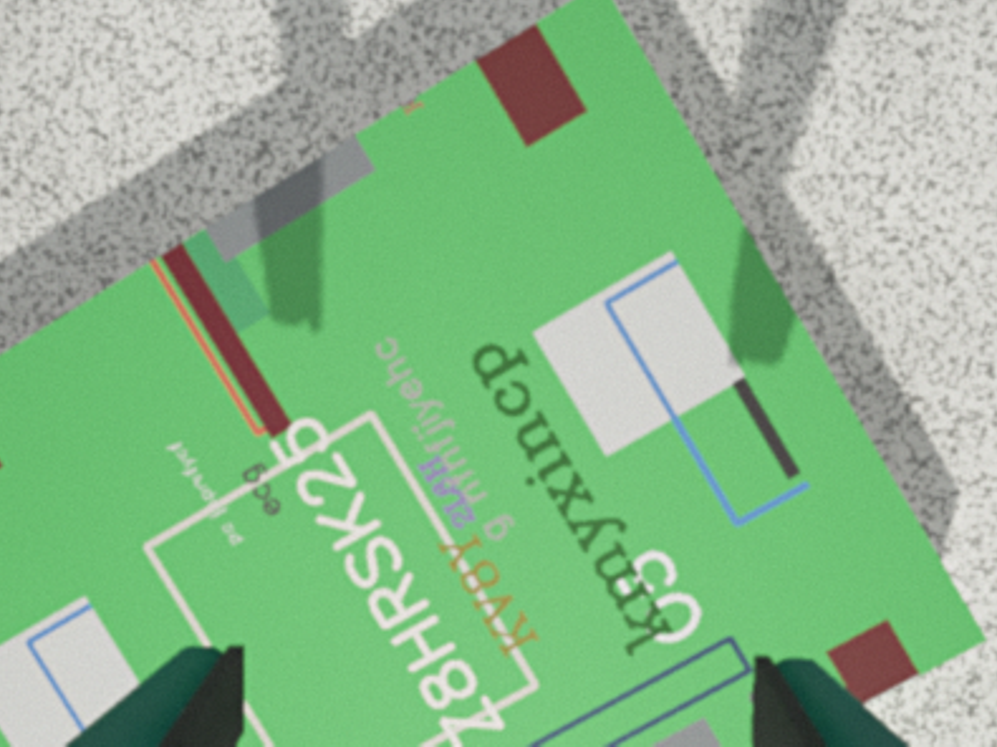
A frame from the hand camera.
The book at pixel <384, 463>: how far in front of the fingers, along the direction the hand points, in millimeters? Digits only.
49
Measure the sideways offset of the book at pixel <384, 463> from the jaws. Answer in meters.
0.023 left
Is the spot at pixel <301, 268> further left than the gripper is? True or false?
true
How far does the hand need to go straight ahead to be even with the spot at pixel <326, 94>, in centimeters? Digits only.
7.3
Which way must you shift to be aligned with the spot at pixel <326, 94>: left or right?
left
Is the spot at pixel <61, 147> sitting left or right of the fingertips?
left
